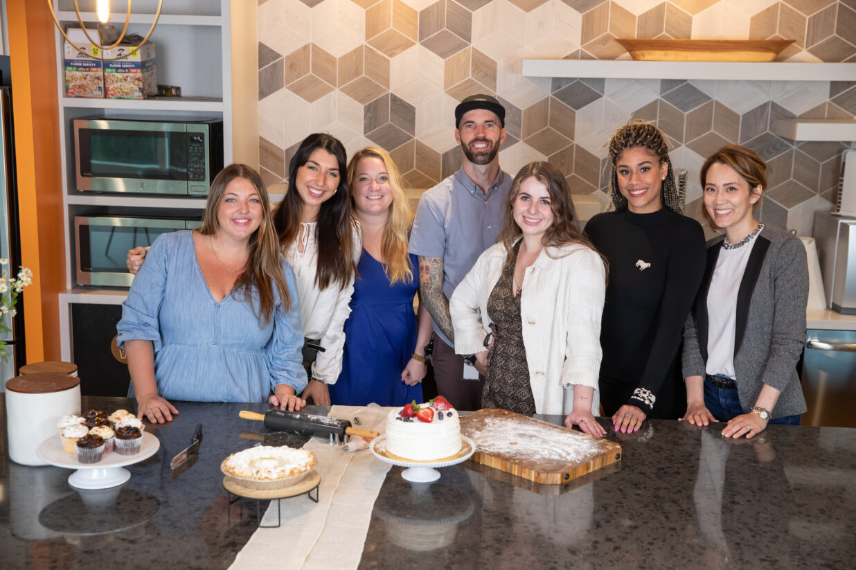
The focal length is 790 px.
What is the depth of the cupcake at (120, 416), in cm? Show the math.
Endpoints: (110, 422), (127, 410)
Real size ≈ 4.2 cm
Apparent size = √((127 − 110)² + (422 − 410)²) = 21 px
Distance from the camera = focal length × real size / apparent size = 790 × 4.2 / 21 = 158.0 cm
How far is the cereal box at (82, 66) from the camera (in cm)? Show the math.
Endpoints: (78, 27), (82, 97)
Real size ≈ 27.5 cm
Apparent size = √((82 − 78)² + (97 − 27)²) = 70 px
Distance from the camera = focal length × real size / apparent size = 790 × 27.5 / 70 = 310.4 cm
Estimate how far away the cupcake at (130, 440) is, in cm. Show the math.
Endpoints: (128, 425), (128, 455)
Real size ≈ 5.8 cm
Apparent size = 455 − 425 = 30 px
Distance from the camera = focal length × real size / apparent size = 790 × 5.8 / 30 = 152.7 cm
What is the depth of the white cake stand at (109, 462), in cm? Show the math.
Endpoints: (37, 454), (159, 448)
Real size ≈ 23.4 cm
Apparent size = √((159 − 37)² + (454 − 448)²) = 122 px
Distance from the camera = focal length × real size / apparent size = 790 × 23.4 / 122 = 151.5 cm
